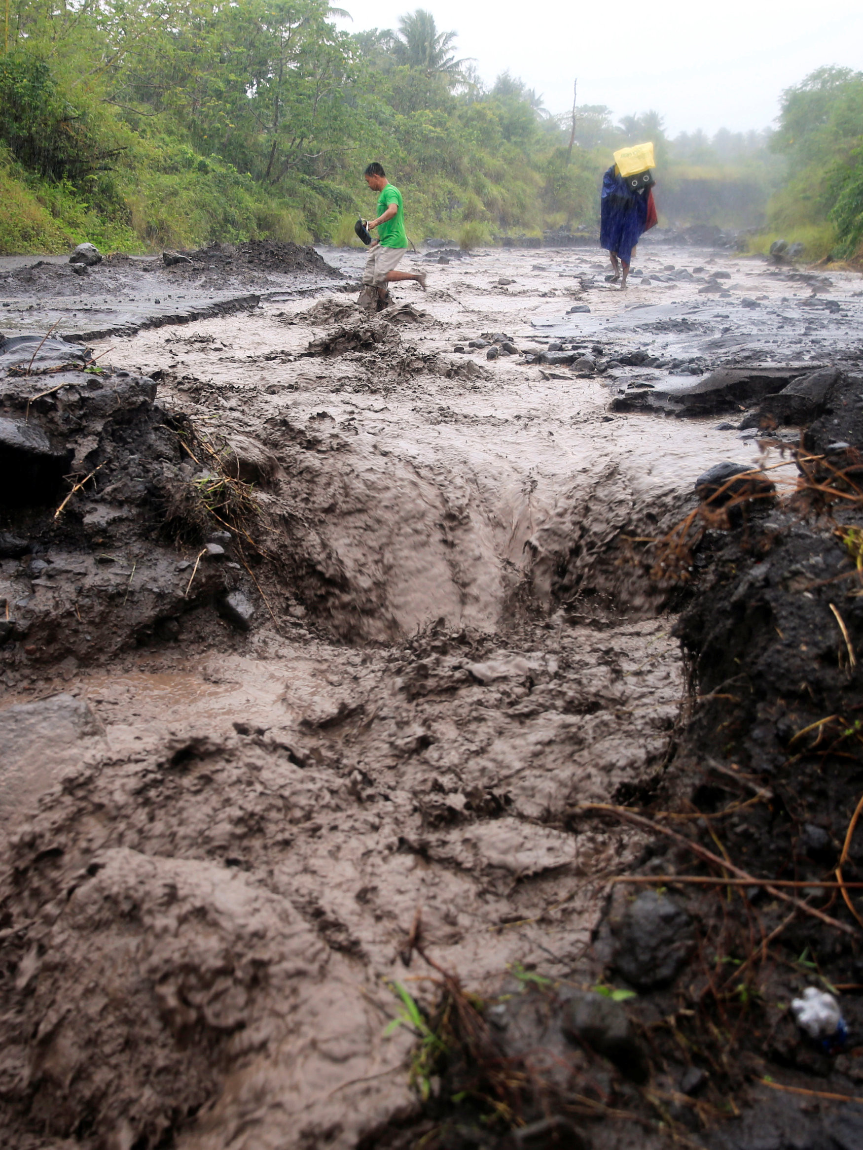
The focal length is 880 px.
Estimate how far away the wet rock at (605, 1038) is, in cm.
154.8
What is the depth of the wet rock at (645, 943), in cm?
174.7
